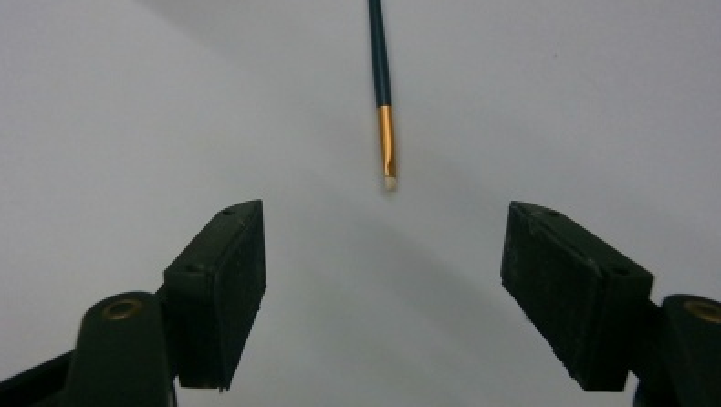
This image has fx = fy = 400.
The distance between the lens and pixel (232, 271) is 7.5 centimetres.
Pixel (39, 194) has a depth from the camera of 18.5 centimetres.
As far as I can tell, pixel (563, 84) is 20.2 centimetres from the camera.
The distance between the lens and pixel (400, 254) is 18.1 centimetres.
The distance between the lens and pixel (409, 72) is 20.2 centimetres.
The estimated depth of pixel (24, 241) from the camera is 17.9 centimetres.
The scene depth at pixel (643, 396) is 6.6 centimetres.
